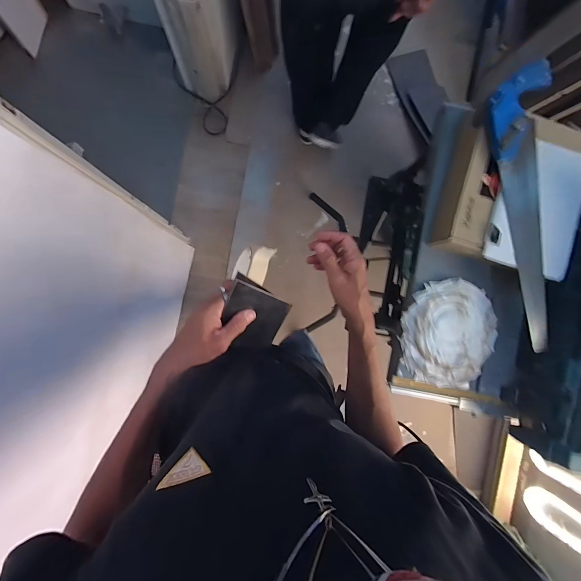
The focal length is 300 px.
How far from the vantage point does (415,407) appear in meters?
1.571

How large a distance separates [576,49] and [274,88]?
1.144m

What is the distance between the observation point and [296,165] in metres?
1.459

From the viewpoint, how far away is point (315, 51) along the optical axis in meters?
0.933

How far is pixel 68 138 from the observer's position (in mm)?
1402

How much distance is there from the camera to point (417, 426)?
1565 mm

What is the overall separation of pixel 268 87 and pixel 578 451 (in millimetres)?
1699

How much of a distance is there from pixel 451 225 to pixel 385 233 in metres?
0.438

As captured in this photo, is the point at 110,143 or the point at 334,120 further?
the point at 110,143

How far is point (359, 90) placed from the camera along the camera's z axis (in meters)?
1.139

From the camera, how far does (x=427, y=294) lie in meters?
0.600

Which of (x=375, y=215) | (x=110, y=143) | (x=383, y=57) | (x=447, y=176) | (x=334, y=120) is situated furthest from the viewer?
(x=110, y=143)

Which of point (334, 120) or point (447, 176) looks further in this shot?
point (334, 120)

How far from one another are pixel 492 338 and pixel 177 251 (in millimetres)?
1035

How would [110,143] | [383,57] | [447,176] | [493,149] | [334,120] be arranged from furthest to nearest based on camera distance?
1. [110,143]
2. [334,120]
3. [383,57]
4. [447,176]
5. [493,149]

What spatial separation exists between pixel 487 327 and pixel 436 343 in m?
0.121

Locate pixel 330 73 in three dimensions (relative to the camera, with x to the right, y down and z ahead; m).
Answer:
(0.142, -0.805, 1.104)

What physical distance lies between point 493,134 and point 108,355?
998mm

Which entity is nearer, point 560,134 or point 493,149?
point 493,149

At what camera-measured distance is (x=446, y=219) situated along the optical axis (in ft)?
1.880

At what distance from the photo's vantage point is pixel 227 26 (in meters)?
1.201

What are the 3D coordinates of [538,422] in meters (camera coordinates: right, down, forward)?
(0.455, 0.244, 0.578)

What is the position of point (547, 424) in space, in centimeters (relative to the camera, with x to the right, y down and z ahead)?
(45.8, 23.9, 56.1)
